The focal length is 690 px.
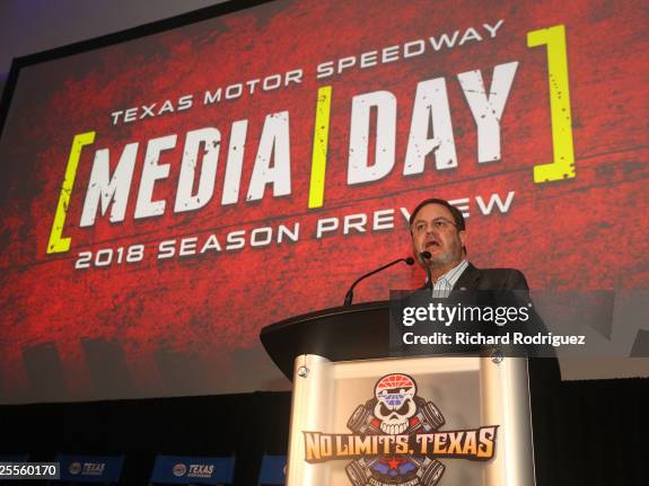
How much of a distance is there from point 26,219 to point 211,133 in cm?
103

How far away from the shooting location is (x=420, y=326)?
1201mm

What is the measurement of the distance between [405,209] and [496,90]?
57cm

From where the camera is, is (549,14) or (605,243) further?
(549,14)

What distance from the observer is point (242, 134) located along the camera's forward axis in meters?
3.02

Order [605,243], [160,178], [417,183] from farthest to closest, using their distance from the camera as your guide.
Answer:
[160,178], [417,183], [605,243]

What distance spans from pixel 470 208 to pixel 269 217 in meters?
0.80

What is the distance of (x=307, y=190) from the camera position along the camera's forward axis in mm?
2727

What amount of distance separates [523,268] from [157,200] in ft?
5.27

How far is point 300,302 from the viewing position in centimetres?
248

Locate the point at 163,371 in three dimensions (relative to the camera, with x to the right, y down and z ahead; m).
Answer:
(-0.60, 0.48, 2.58)

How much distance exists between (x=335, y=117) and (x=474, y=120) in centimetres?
59

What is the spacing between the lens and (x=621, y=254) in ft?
6.93

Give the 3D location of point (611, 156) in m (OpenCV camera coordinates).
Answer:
(0.94, -0.29, 2.28)

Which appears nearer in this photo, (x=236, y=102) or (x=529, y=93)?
(x=529, y=93)

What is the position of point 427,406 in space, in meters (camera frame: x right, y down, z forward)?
(0.16, 0.25, 1.08)

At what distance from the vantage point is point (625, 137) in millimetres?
2291

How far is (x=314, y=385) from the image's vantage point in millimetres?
1168

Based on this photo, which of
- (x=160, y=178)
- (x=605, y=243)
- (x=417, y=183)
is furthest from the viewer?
(x=160, y=178)

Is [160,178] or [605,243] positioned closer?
[605,243]

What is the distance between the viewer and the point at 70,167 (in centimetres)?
340

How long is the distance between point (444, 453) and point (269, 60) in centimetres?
250

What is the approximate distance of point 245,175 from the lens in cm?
290
